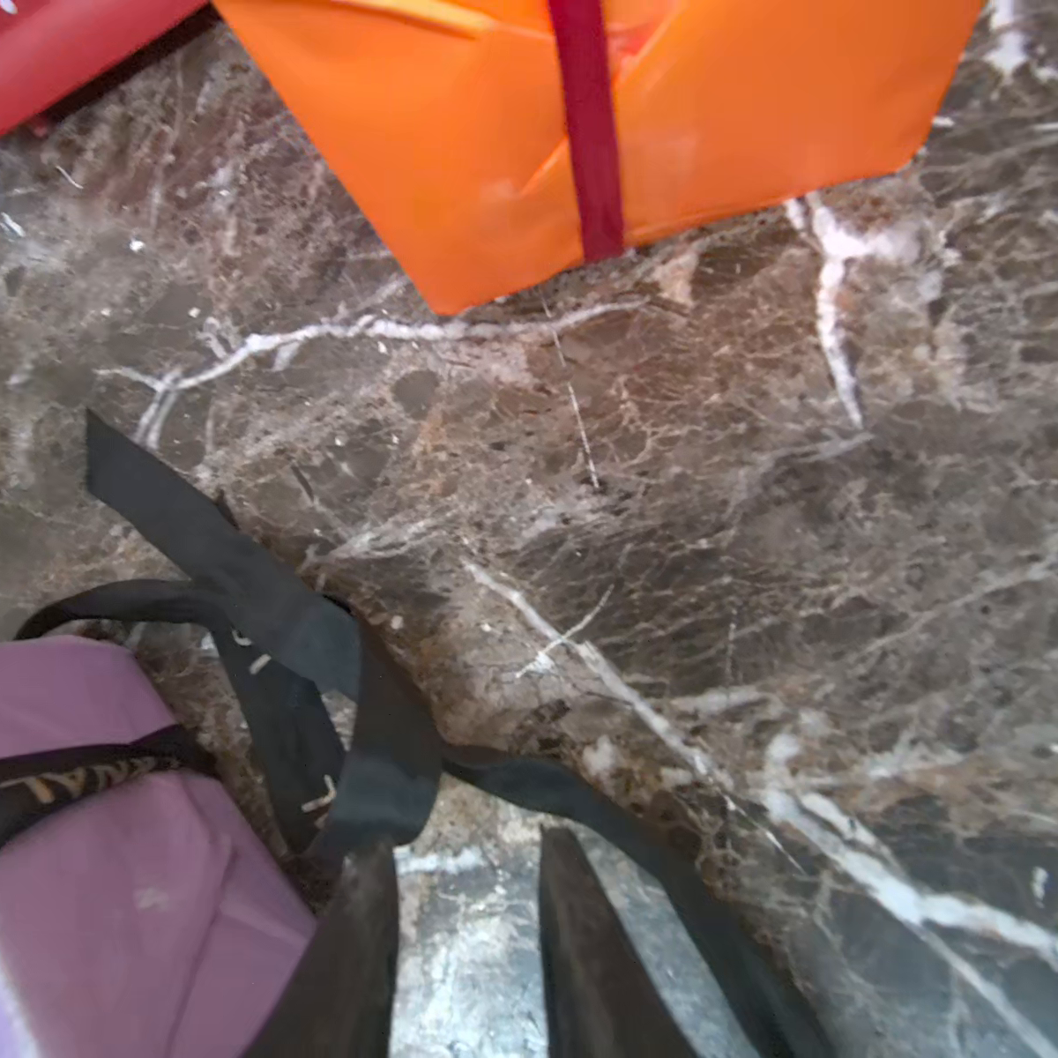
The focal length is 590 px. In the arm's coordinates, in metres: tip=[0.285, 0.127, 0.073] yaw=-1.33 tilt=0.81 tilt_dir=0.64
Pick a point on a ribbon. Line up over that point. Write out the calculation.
Ribbon: pixel (357, 733)
Spot straight below the gripper: (563, 803)
Gap right in the picture ≈ -0.038 m
Gap up in the picture ≈ 0.017 m
Picture right, in the arm's axes = (cos(yaw), sin(yaw)) = (cos(-1.33), sin(-1.33)) = (0.238, -0.971)
Picture up, in the arm's axes = (-sin(yaw), cos(yaw)) = (0.971, 0.238)
Move = gap right · picture right + gap up · picture up = -0.038 · (0.238, -0.971) + 0.017 · (0.971, 0.238) = (0.007, 0.041) m
Target = tip + move = (0.285, 0.127) + (0.007, 0.041) = (0.292, 0.168) m
Distance to move = √(0.007² + 0.041²) = 0.042 m
Already lined up (within 0.02 m)? 0.042 ≥ 0.02, so no
